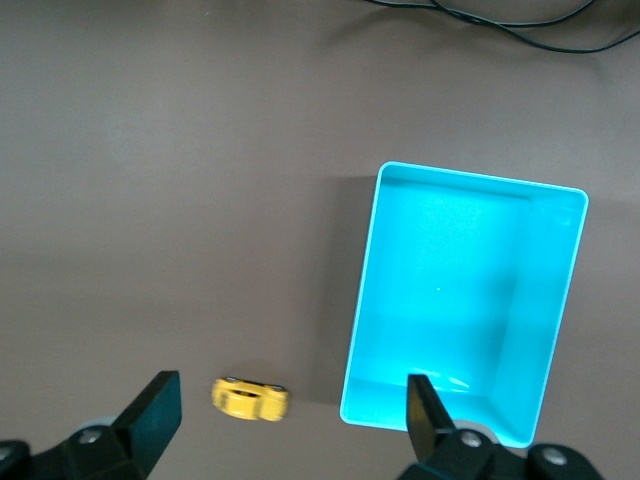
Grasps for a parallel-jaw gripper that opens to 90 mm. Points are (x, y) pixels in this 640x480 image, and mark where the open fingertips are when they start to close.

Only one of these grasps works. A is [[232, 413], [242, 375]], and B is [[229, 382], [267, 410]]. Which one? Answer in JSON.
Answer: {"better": "A", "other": "too_narrow"}

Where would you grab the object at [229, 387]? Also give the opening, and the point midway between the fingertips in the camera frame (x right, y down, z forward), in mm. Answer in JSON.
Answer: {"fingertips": [[258, 422], [259, 374]], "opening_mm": 76, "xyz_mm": [-94, 234, 575]}

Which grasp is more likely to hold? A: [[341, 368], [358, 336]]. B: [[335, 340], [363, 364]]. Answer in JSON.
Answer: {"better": "B", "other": "finger_hits_object"}

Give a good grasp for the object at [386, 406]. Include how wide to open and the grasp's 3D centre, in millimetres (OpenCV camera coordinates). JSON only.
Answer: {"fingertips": [[333, 379], [356, 379]], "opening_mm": 30, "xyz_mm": [30, 181, 508]}

